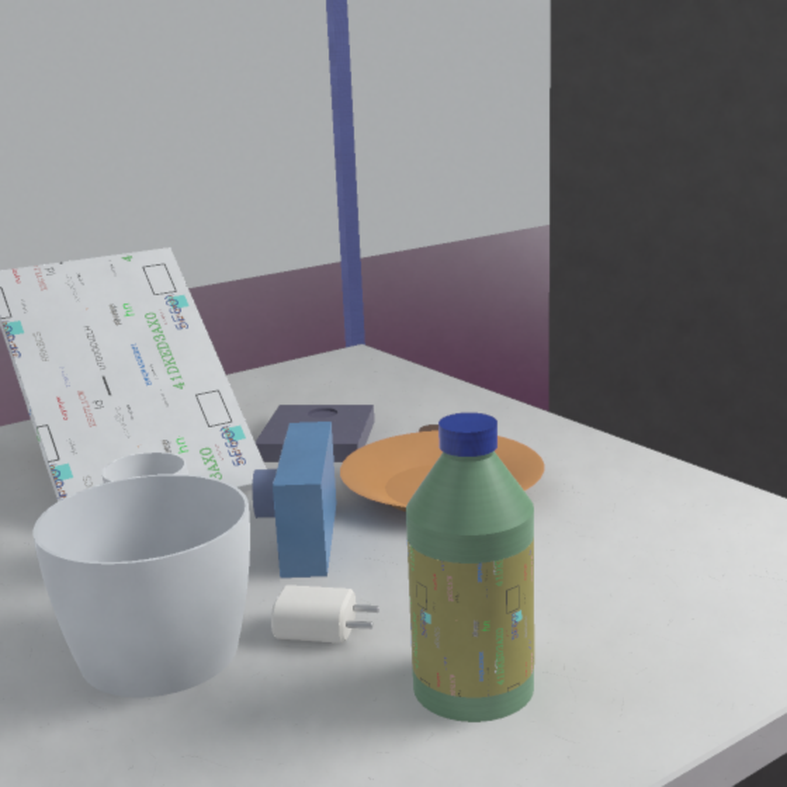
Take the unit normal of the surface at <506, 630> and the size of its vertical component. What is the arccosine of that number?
90°
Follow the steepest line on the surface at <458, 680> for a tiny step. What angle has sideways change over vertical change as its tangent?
0°
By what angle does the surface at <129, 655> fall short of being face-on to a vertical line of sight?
79°
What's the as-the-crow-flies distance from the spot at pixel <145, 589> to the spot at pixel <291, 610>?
4.1 in
